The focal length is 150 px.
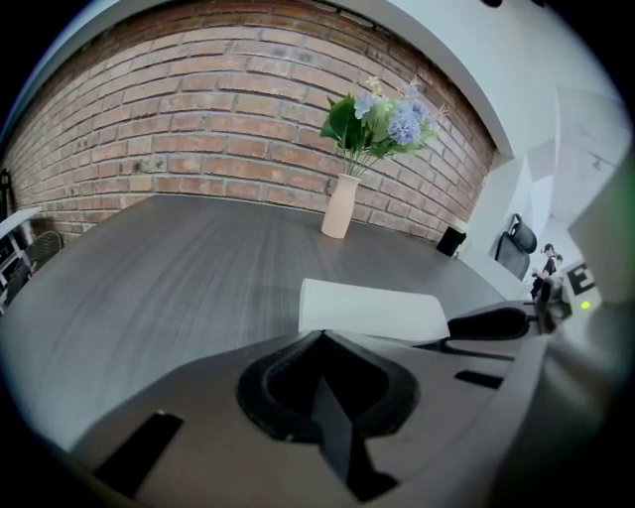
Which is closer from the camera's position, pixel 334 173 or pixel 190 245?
pixel 190 245

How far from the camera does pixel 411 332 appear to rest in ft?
0.410

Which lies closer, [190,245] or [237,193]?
[190,245]

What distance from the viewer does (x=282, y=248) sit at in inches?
9.15

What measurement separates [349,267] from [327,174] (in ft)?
1.034

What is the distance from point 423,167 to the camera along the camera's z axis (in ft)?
1.489

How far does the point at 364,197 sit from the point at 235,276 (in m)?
0.460

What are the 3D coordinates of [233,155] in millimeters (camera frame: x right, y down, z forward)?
(-230, -265, 328)

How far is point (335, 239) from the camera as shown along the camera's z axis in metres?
0.320

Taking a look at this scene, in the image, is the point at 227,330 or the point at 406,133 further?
the point at 406,133

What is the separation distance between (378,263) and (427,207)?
0.503 metres

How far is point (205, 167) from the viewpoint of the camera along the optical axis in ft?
1.053

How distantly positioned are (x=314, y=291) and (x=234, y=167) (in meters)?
0.416

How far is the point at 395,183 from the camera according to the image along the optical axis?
1.544 feet

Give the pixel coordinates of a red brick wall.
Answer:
(198, 119)

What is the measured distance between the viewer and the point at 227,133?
11.53 inches

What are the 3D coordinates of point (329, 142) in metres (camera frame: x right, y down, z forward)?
(0.030, -0.316, 0.366)

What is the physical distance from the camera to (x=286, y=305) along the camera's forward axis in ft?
0.469
